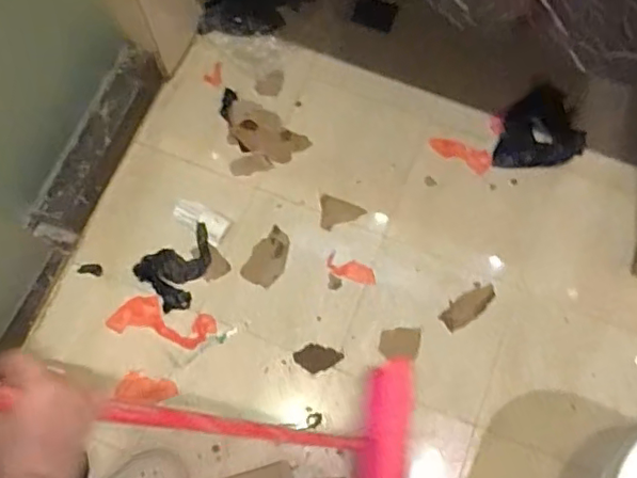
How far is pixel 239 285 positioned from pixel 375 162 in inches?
15.67

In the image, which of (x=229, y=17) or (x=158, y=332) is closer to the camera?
(x=158, y=332)

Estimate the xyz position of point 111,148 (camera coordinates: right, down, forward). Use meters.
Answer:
(-0.431, -0.188, 1.285)

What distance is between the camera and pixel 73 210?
125.4 cm

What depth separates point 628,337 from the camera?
1.27m

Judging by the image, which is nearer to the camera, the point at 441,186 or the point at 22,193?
the point at 22,193

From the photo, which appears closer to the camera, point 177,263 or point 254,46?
point 177,263

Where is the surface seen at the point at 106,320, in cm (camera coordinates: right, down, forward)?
(-42.5, 16.4, 123.4)

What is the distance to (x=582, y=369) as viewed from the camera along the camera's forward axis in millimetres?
1256

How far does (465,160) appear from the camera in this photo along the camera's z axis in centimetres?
137.7

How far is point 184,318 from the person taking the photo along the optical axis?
126.3 cm

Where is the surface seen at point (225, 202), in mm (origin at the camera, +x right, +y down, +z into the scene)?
(-200, -79, 1332)

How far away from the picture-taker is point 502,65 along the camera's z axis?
4.566 feet

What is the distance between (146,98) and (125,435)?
700 mm

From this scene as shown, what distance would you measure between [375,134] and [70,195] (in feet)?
2.16

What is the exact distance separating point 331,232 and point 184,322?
1.186ft

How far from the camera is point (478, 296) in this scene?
1289 mm

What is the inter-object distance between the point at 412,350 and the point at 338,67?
672 mm

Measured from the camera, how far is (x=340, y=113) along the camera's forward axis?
4.719 ft

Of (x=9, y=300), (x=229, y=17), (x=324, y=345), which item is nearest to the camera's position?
(x=9, y=300)

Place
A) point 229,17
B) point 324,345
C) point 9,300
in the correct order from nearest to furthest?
point 9,300
point 324,345
point 229,17

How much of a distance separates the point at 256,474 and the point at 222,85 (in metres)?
0.85

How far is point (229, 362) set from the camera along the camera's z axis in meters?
1.24
